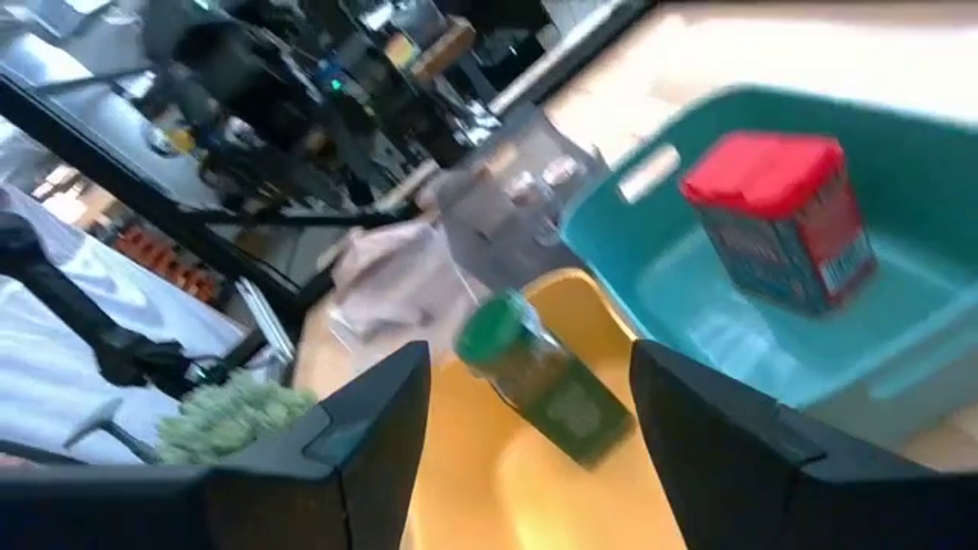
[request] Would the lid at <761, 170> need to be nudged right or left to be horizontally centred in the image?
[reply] Left
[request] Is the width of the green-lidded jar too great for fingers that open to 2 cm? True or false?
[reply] True
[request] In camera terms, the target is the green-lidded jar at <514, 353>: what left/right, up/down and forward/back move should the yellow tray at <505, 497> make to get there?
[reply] 0.1 cm right, 10.4 cm up, 7.7 cm back
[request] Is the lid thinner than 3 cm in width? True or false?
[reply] False
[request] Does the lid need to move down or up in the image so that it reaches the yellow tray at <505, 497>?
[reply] Down
